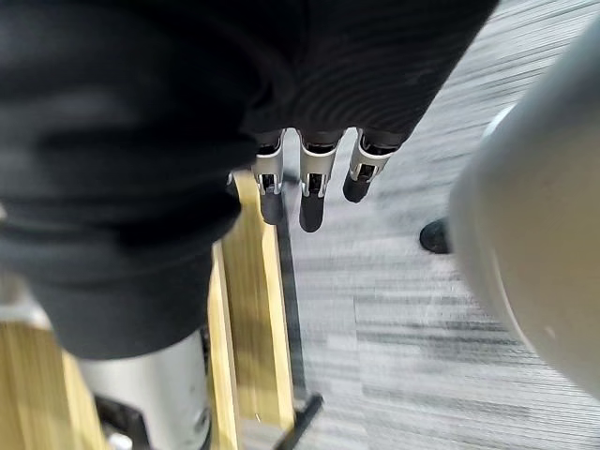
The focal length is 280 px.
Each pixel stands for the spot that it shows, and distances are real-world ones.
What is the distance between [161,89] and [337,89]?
3.5cm

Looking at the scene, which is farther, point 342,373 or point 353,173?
point 342,373

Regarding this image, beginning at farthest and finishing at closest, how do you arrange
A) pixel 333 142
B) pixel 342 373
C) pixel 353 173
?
pixel 342 373 → pixel 353 173 → pixel 333 142

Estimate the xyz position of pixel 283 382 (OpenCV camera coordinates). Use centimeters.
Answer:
(-2.1, 29.7, 57.7)

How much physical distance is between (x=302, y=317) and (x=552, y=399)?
460 mm

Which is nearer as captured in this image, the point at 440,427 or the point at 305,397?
the point at 440,427

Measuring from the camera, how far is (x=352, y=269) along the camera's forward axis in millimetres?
594

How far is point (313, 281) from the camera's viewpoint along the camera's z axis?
0.638 m

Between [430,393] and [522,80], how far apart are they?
0.568 meters

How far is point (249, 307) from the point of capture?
0.588 metres

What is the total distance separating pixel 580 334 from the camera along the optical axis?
0.456 ft

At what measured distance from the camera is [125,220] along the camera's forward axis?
4.7 centimetres

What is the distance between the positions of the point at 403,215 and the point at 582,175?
427 millimetres

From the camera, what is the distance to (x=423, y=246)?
1.729 ft

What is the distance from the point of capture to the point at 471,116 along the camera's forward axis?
0.479 m

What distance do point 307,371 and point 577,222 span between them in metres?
0.628

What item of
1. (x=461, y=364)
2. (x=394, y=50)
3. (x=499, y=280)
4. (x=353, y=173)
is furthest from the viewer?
(x=461, y=364)

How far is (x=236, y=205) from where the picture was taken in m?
0.065

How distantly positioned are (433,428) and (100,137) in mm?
696

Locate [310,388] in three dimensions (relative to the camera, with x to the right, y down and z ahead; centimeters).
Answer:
(4.0, 35.4, 65.7)

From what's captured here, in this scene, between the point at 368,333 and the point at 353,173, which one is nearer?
the point at 353,173

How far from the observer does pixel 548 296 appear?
0.491ft

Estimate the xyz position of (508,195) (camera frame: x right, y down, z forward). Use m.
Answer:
(0.122, -0.024, 0.159)
